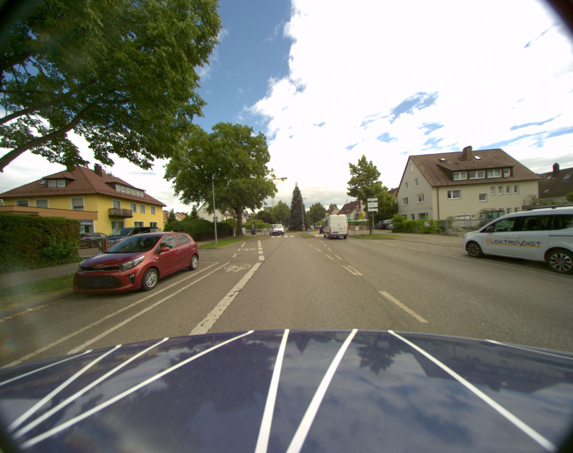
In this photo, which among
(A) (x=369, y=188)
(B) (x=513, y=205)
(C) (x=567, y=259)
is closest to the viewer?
(C) (x=567, y=259)

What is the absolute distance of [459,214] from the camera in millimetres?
29239

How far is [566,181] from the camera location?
31599 millimetres

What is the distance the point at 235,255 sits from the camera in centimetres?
1222

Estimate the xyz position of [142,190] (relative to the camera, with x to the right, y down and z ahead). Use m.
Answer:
(-25.40, -6.68, 35.23)

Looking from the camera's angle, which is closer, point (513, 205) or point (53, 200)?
point (53, 200)

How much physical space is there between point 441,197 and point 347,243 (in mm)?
21642

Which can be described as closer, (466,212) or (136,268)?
(136,268)

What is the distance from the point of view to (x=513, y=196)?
28690mm

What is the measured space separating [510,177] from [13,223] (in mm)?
47244

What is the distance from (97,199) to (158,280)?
93.8ft

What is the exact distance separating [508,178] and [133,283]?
43300mm

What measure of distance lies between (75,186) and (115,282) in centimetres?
3189

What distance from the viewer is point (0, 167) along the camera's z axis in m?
4.53

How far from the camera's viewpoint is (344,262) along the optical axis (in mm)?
8915

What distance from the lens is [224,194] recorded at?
2091 cm

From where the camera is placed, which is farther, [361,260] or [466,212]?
[466,212]

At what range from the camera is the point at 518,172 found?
29.4m

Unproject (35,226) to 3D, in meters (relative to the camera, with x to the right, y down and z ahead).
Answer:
(-9.70, -0.08, 7.73)

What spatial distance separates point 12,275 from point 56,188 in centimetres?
2735

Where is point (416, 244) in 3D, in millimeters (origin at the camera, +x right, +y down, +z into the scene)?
(9527, 1130, 14881)

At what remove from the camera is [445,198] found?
29301 mm

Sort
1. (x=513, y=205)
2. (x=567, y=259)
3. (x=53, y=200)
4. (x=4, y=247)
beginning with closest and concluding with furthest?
(x=567, y=259)
(x=4, y=247)
(x=53, y=200)
(x=513, y=205)
